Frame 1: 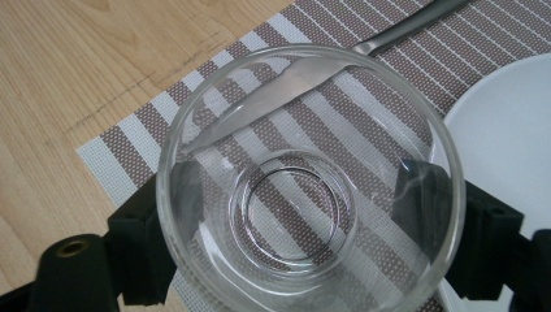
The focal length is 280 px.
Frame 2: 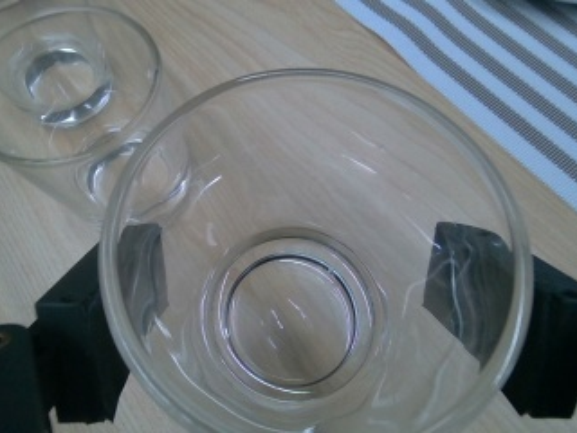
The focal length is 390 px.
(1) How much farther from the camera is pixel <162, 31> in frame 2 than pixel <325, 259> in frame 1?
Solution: 5.3 in
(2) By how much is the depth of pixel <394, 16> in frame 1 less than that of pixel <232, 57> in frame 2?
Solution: 2.5 in
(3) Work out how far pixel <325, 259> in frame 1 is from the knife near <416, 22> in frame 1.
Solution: 6.2 in
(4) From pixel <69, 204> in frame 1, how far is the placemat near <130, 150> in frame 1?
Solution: 1.6 in
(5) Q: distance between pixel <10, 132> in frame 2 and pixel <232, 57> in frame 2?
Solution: 5.6 in
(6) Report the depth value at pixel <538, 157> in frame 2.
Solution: 9.2 in
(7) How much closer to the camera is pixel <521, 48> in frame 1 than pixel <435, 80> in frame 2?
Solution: 2.8 in
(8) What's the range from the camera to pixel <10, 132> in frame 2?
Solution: 8.7 in
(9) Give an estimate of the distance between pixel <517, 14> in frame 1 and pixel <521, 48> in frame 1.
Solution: 1.1 in
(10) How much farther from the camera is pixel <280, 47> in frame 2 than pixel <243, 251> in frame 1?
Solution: 5.2 in
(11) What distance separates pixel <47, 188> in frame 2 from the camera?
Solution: 8.2 in
